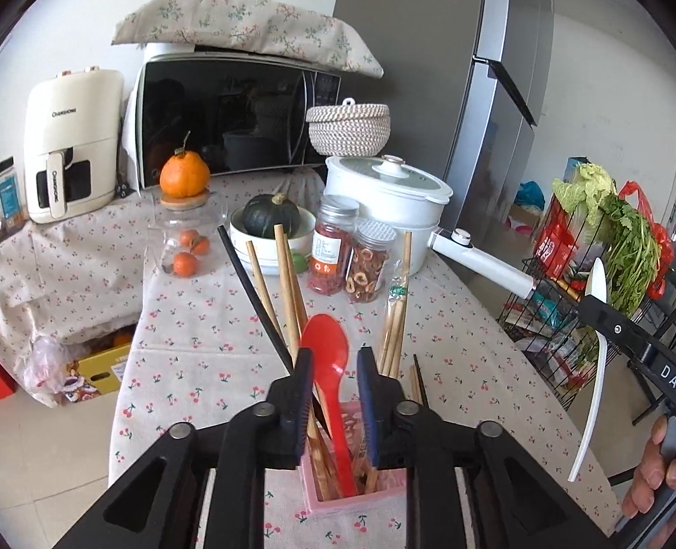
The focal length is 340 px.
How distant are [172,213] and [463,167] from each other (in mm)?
634

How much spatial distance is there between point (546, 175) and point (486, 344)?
272.4 cm

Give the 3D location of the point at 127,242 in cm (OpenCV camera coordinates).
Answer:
(-44.4, -7.3, 45.7)

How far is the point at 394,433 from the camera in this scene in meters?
0.063

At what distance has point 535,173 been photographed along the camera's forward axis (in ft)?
7.018

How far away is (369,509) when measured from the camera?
0.186 m

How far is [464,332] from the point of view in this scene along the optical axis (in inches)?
16.70

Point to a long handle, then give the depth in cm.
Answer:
(494, 267), 42.2 cm

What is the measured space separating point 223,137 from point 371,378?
54.7cm

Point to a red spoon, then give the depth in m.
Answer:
(327, 369), 0.128 m

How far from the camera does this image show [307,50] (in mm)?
434

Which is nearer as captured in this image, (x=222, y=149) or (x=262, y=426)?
(x=262, y=426)

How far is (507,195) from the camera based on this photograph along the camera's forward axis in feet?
3.366

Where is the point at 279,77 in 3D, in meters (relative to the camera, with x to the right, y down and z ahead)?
(-0.121, -0.415, 0.461)

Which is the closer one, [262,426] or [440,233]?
[262,426]

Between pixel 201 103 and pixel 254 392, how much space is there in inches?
19.28

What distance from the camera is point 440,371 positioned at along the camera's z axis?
1.148ft

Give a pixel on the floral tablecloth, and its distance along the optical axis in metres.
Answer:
(201, 342), 0.316 metres

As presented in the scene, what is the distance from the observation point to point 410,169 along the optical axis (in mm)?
537

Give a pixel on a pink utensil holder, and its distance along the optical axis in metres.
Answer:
(345, 503), 0.122 metres

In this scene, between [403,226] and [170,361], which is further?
[403,226]

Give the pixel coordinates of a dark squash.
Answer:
[270,225]
